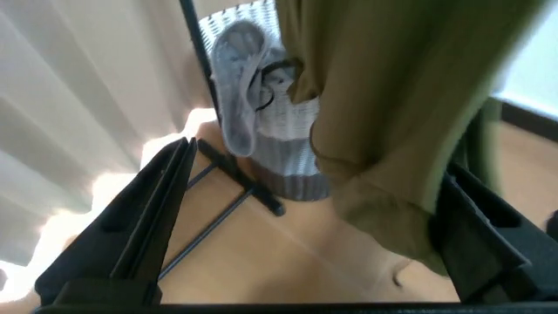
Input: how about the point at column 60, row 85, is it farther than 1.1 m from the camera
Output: no
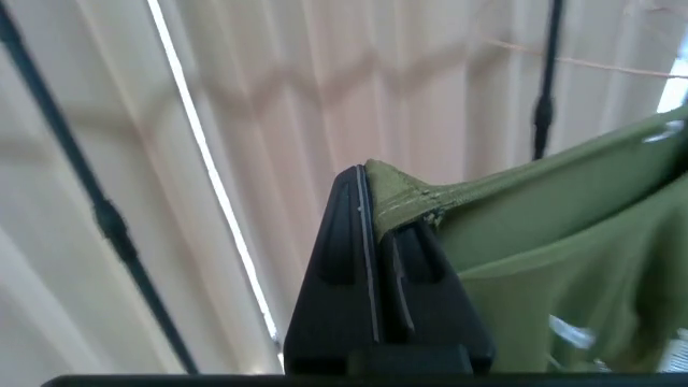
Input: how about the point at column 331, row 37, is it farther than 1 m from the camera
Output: no
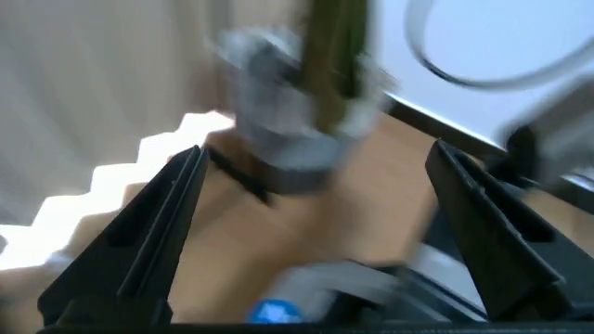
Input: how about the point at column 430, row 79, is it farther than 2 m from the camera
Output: no
